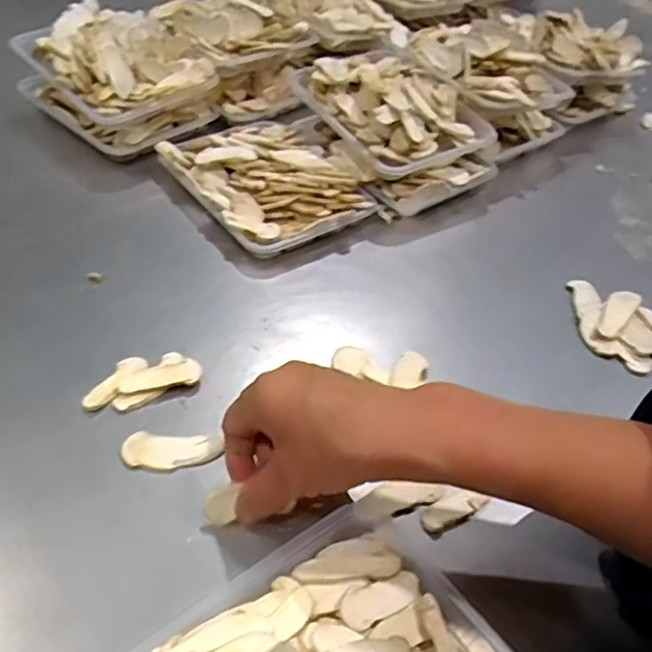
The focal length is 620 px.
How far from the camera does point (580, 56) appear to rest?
26.37 inches

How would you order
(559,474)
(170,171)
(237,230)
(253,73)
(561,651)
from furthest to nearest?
1. (253,73)
2. (170,171)
3. (237,230)
4. (561,651)
5. (559,474)

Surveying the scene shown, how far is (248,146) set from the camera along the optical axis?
57.3 cm

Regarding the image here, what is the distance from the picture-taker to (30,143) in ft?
1.981

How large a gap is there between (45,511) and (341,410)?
0.373m

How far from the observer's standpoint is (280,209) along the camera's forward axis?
53.5 centimetres

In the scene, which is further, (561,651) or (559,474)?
(561,651)

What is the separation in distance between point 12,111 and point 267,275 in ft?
1.089

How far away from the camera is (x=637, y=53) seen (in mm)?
710

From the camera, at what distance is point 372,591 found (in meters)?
0.311

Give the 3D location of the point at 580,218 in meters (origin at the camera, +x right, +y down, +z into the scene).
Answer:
(0.246, -0.104, 0.599)

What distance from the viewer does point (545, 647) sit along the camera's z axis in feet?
1.049

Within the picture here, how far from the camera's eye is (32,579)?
514 millimetres

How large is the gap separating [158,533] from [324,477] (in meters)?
0.345

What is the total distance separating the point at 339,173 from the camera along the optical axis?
22.06 inches

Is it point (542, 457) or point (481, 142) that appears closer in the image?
point (542, 457)

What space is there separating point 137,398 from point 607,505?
0.283m

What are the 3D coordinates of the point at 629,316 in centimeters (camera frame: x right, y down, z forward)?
(23.3, -0.7, 47.3)

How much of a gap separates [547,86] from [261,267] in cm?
36.5

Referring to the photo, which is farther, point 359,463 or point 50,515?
point 50,515

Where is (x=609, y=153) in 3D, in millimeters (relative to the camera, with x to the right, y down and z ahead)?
(308, -187, 676)

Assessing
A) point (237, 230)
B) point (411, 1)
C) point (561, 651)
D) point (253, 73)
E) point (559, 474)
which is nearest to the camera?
point (559, 474)

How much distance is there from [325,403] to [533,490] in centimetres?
10.4
